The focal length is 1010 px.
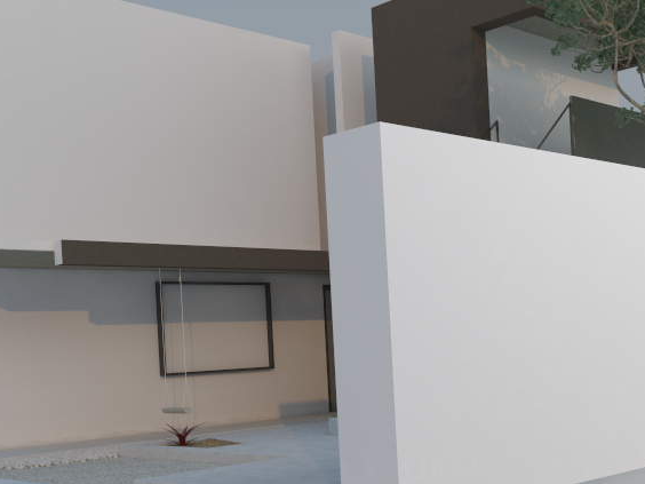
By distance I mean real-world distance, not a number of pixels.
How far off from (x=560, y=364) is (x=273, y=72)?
382 inches

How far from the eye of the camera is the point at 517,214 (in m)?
6.83

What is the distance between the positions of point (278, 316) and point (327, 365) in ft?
4.18

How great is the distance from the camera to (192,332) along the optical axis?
14140mm

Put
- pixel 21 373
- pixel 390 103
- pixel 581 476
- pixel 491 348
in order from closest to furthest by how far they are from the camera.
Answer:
pixel 491 348 < pixel 581 476 < pixel 21 373 < pixel 390 103

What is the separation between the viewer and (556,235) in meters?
7.13

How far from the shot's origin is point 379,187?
235 inches

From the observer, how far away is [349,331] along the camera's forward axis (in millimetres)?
6103

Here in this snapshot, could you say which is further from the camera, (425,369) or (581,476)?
(581,476)

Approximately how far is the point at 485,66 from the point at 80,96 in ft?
17.3

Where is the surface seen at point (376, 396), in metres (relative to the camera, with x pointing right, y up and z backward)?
(0.32, -0.91, -5.92)

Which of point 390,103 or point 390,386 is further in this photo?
point 390,103

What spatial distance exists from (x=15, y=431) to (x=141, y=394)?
72.1 inches

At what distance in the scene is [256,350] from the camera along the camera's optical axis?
14.9 metres

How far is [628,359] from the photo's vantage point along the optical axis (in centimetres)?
764

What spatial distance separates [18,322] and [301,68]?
246 inches

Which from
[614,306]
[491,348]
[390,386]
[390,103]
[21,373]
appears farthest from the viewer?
[390,103]

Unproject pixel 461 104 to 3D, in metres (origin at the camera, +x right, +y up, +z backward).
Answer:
(1.83, 1.79, -13.47)

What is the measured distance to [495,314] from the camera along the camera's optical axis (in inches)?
258

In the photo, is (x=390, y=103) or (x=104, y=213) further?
(x=390, y=103)

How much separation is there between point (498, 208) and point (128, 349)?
788 cm

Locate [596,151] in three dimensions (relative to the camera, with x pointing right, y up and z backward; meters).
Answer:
(3.53, 1.16, -13.07)

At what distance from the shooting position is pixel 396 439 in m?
5.79
